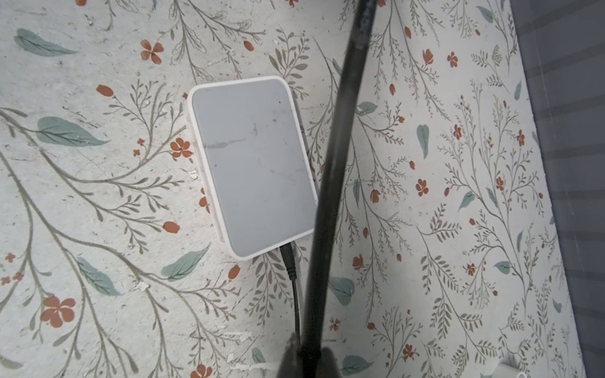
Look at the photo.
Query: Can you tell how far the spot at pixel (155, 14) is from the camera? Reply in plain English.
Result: About 0.199 m from the camera.
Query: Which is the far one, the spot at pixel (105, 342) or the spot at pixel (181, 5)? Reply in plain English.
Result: The spot at pixel (181, 5) is farther.
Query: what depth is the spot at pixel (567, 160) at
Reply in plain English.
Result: 0.426 m from the camera.
